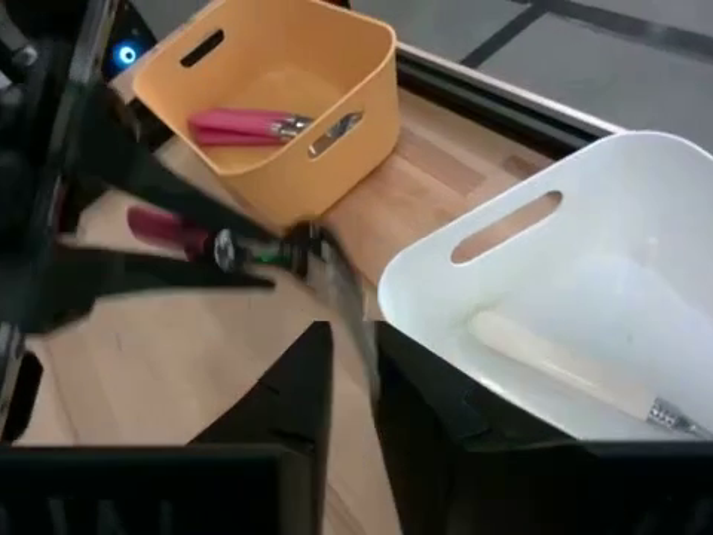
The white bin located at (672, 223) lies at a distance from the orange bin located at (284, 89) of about 0.325m.
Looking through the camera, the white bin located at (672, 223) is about 0.224m away.
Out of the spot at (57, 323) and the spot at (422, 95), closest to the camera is the spot at (57, 323).
